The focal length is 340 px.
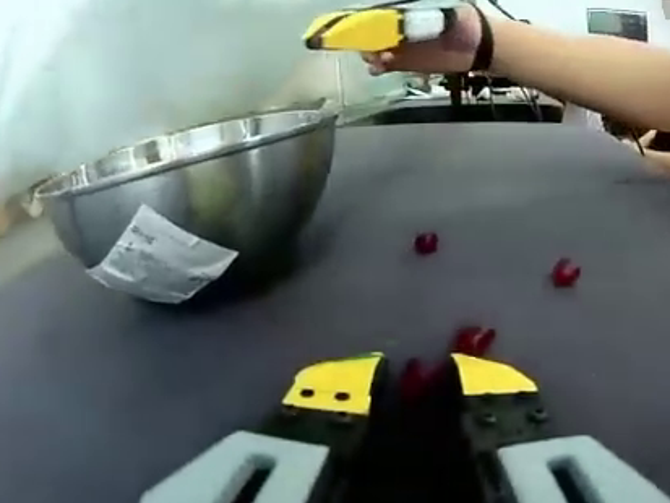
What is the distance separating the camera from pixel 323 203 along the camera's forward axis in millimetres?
325

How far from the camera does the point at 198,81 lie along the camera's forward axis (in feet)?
1.862

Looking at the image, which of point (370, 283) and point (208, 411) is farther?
point (370, 283)

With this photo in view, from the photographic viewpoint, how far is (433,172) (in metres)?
0.365

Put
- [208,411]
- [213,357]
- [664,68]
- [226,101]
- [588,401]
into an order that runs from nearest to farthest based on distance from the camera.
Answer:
[588,401] → [208,411] → [213,357] → [664,68] → [226,101]

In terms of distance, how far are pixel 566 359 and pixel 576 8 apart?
4.141m

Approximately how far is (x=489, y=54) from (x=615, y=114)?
0.160m

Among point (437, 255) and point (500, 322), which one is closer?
point (500, 322)

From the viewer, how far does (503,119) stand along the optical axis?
104.3 centimetres

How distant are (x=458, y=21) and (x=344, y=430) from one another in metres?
0.316

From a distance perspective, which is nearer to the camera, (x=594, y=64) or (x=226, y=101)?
(x=594, y=64)

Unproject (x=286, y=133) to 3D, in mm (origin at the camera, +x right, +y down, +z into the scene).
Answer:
(-21, -48, 136)

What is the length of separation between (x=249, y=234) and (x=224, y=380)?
66 millimetres

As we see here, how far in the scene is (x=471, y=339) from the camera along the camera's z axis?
127mm

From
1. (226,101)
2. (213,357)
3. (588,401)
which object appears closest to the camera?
(588,401)

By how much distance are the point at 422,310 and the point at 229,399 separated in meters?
0.098

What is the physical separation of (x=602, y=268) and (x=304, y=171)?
17.2cm

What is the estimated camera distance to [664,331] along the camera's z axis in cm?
9.7

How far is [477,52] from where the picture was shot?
28.0cm

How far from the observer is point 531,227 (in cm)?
21.2

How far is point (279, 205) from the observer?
0.155 metres

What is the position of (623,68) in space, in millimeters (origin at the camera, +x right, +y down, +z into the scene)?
(283, -181, 215)

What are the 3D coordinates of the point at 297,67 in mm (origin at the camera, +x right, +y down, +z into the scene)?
(-121, -490, 836)
